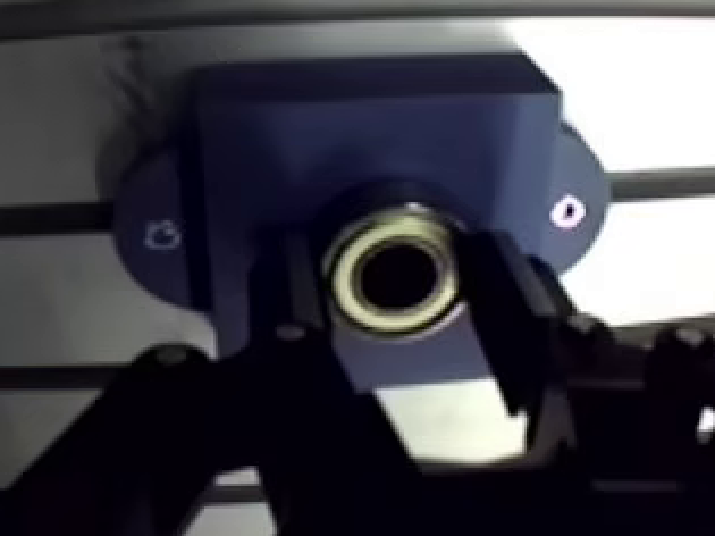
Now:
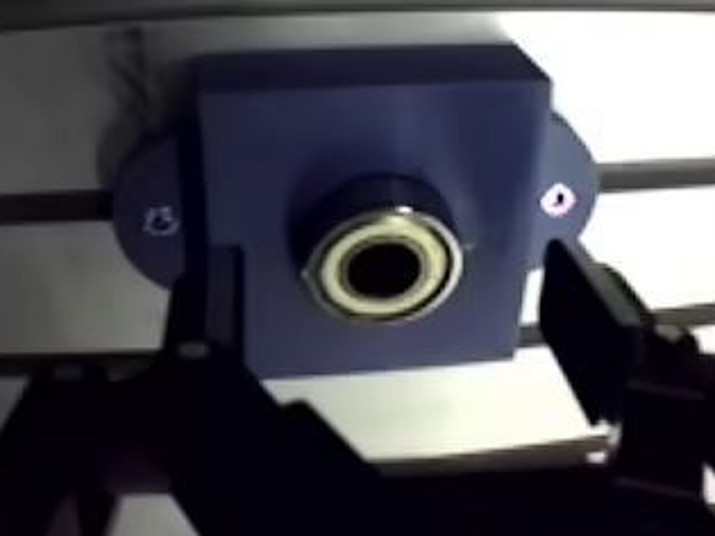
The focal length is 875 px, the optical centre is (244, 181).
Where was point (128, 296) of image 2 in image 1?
[130, 310]
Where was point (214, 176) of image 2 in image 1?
[215, 188]
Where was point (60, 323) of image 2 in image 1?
[63, 337]
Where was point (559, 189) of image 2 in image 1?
[569, 201]
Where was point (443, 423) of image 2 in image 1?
[460, 433]
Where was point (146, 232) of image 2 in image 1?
[147, 246]
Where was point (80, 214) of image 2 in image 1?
[82, 227]
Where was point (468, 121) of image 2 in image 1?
[474, 132]
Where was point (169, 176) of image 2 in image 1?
[170, 189]
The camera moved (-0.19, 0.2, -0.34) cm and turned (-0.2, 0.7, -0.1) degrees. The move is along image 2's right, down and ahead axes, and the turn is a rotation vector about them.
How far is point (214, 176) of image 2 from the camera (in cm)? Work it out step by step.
Match in image 1: (215, 188)
Lens distortion: small
Without the rotation = (215, 188) rotated by (0.2, -0.7, 0.1) degrees = (204, 185)
Disparity in x = 204 - 214 = -10 px
Pixels from centre = 204 - 244 = -40 px
Depth = (focal length · move right - pixels from centre · move ahead) / disparity = (875 · (-0.19) - (-40) · (-0.34)) / (-10) = (-166.25 - 13.6) / (-10) = -179.85 / (-10) = 18.0 cm
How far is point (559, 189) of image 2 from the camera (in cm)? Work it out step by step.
Match in image 1: (569, 201)
Lens distortion: too large to triangulate
Depth by eye ≈ 20.7 cm
